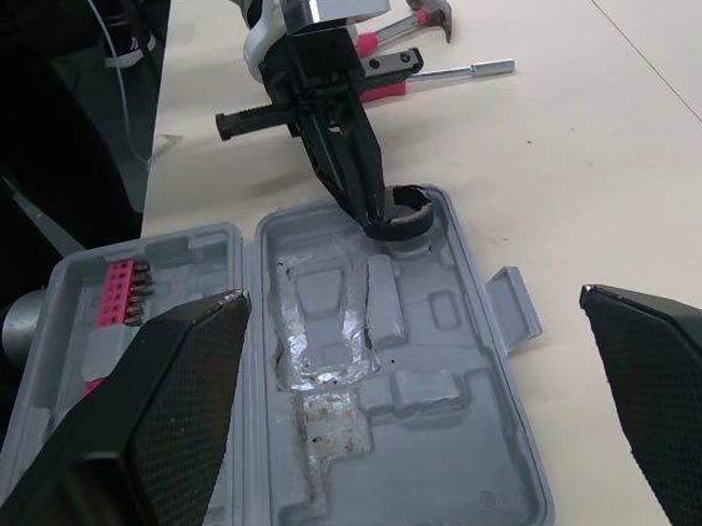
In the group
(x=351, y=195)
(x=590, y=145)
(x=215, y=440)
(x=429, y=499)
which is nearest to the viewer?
(x=215, y=440)

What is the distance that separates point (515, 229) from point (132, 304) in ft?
0.756

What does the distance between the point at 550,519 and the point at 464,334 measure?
90mm

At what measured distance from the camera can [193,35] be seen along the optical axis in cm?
48.6

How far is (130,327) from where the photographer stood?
0.278m

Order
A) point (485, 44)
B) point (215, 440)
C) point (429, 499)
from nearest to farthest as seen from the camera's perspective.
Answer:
point (215, 440), point (429, 499), point (485, 44)

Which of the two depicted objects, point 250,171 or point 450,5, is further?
point 450,5

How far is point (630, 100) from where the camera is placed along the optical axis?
346 millimetres

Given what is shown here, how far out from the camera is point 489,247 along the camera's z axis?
0.946 feet

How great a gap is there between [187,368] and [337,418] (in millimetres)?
177

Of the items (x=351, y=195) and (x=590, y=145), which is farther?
(x=590, y=145)

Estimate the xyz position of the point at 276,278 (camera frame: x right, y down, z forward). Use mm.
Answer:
(-44, 9, 291)

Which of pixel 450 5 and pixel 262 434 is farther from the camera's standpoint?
pixel 450 5

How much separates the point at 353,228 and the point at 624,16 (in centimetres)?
31.9

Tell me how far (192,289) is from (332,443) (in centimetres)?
12.6

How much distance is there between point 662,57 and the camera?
1.211 feet

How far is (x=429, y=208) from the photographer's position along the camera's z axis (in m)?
0.265

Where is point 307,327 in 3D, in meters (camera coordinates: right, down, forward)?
(-0.023, 0.035, 0.269)

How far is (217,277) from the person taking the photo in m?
0.295

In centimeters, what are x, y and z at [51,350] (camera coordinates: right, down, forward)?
(-16.4, 4.8, 27.4)

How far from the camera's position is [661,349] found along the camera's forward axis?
72 mm

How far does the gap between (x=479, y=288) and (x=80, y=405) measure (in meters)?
0.219

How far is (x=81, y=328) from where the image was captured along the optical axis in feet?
0.950
